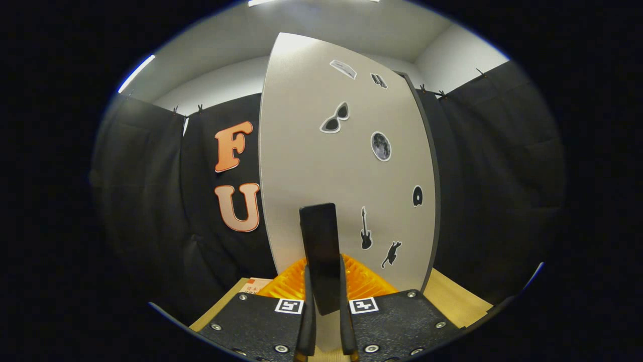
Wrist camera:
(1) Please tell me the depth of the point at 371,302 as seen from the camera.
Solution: 6.0 centimetres
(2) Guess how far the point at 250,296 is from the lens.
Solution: 6.2 centimetres
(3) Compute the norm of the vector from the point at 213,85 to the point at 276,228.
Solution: 151.4 centimetres
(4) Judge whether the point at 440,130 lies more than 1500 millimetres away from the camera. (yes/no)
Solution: no
